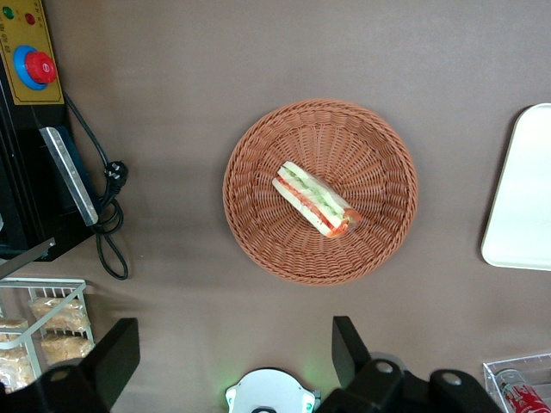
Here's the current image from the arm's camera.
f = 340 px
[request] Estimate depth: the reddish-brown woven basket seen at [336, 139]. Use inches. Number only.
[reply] 20.4
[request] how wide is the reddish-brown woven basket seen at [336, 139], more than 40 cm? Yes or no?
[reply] no
